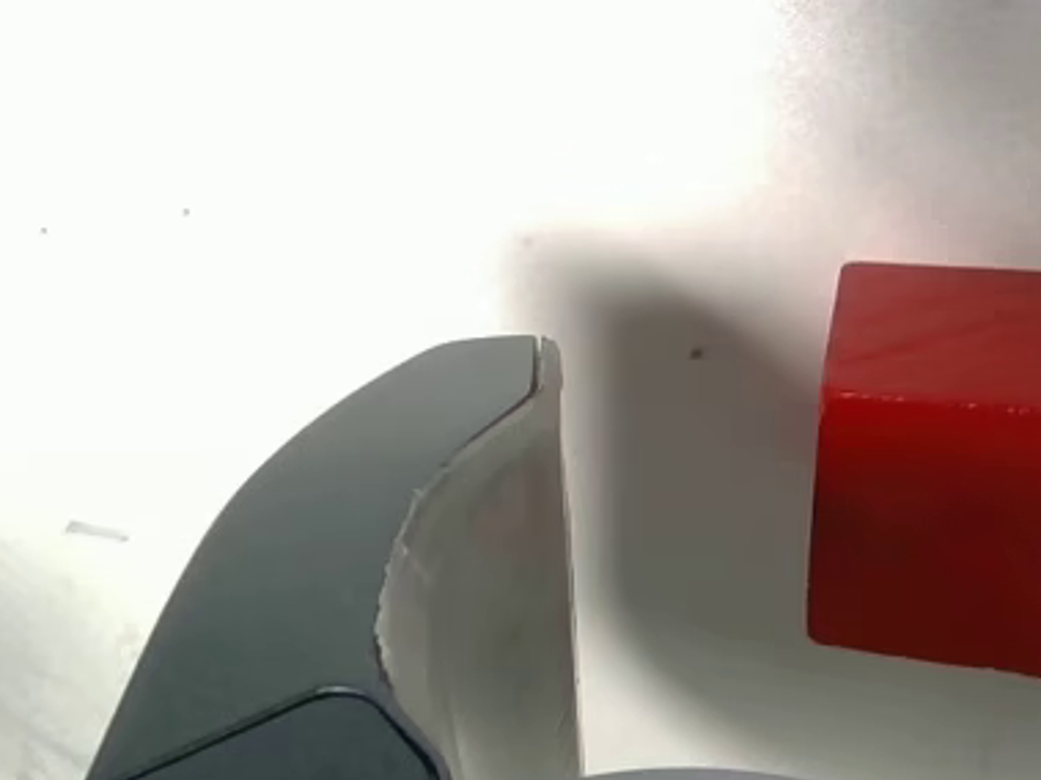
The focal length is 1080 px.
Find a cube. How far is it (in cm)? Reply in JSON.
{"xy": [995, 468], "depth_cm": 12.5}
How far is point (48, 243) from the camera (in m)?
0.20
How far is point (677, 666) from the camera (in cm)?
21.2
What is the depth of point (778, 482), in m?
0.18
